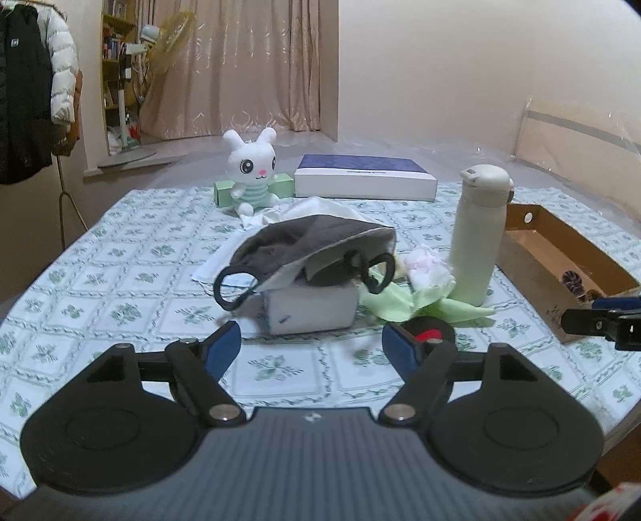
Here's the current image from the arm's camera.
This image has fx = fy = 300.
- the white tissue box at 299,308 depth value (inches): 11.8
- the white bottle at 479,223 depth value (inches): 12.0
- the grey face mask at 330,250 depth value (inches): 10.6
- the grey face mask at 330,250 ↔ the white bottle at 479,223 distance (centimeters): 18.2
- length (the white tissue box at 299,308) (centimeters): 9.6
